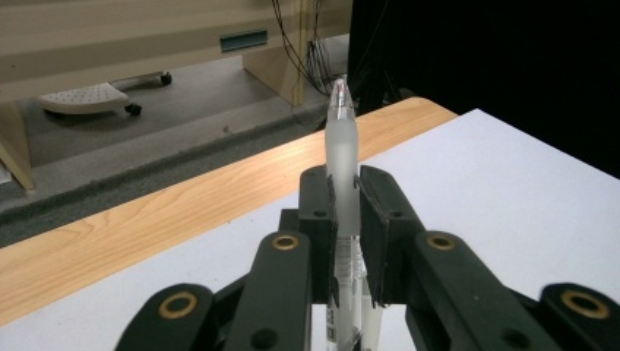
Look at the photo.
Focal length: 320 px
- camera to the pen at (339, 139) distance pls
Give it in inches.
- ~3.6 in
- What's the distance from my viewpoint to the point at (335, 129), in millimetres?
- ~93 mm
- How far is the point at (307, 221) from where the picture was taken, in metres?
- ~0.077 m
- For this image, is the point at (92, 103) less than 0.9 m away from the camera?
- No
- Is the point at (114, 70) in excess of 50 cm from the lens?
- Yes
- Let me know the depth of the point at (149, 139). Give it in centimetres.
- ~140.8 cm
